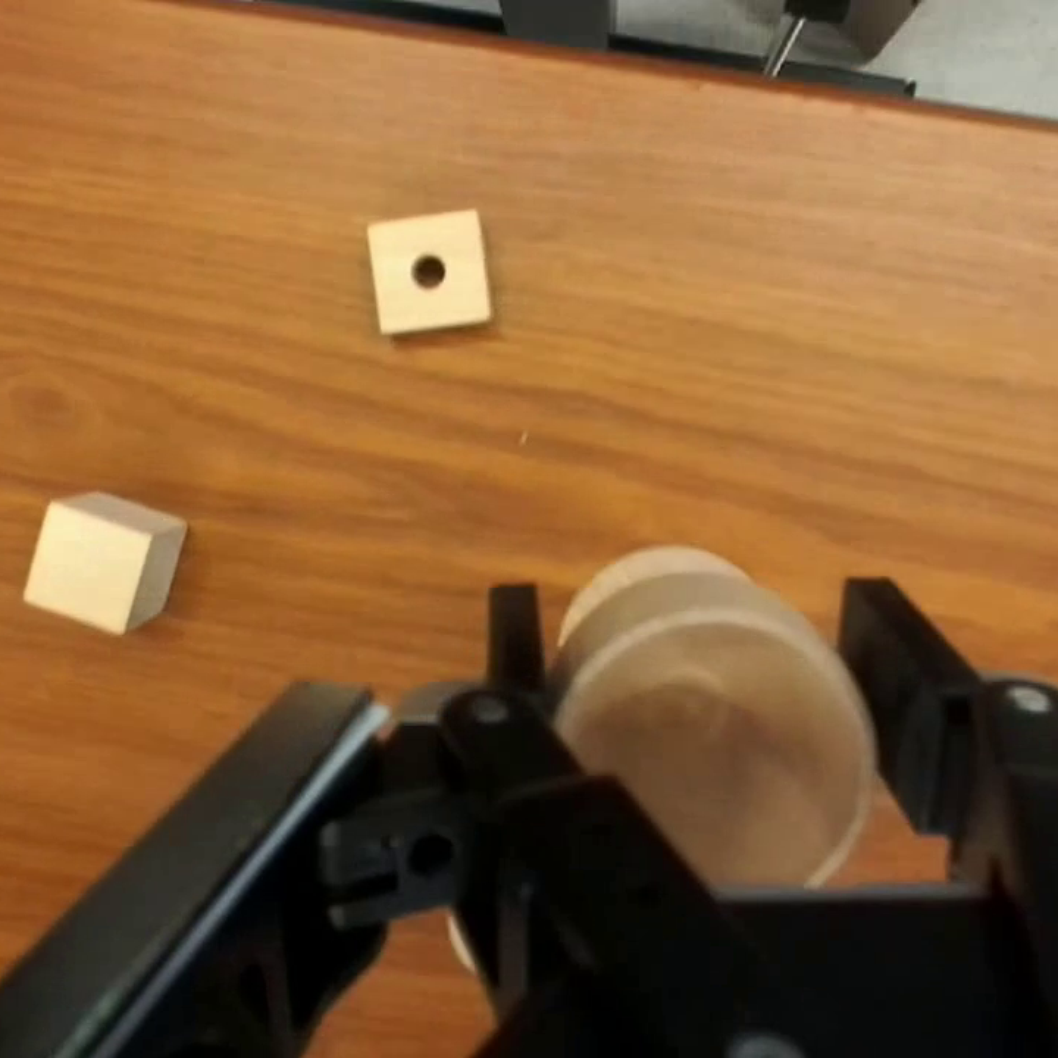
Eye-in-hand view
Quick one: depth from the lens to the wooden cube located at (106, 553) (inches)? 11.7 inches
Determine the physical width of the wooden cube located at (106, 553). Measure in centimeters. 3.7 centimeters
